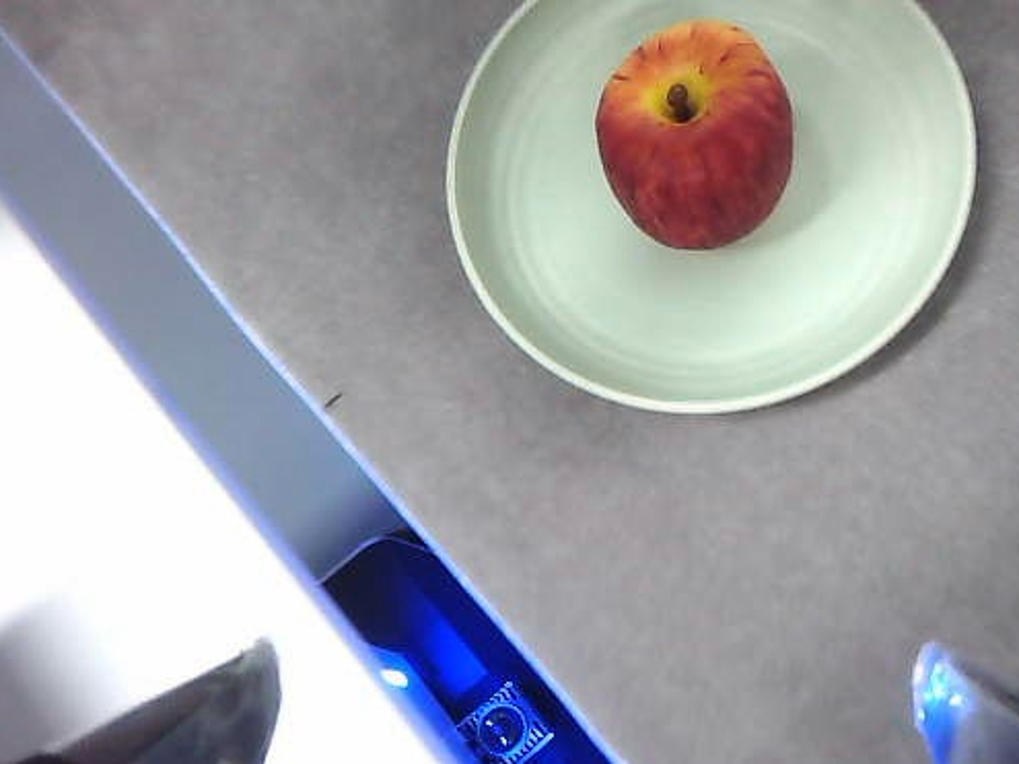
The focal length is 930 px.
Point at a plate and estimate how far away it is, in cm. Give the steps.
Position in the image: (836, 270)
Edge pixels: (447, 206), (972, 206)
Span in the image = 972 - 447 = 525 px
Physical span ≈ 20.1 cm
Distance from the camera = focal length * physical span / span in the image = 930 * 20.1 / 525 = 35.6 cm
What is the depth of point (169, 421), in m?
0.393
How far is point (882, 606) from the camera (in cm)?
34.8
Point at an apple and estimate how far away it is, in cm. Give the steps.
Position in the image: (692, 136)
Edge pixels: (607, 181), (784, 93)
Span in the image = sqrt((784 - 607)^2 + (181 - 93)^2) = 198 px
Physical span ≈ 6.6 cm
Distance from the camera = focal length * physical span / span in the image = 930 * 6.6 / 198 = 31.0 cm
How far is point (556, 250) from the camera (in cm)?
38.6
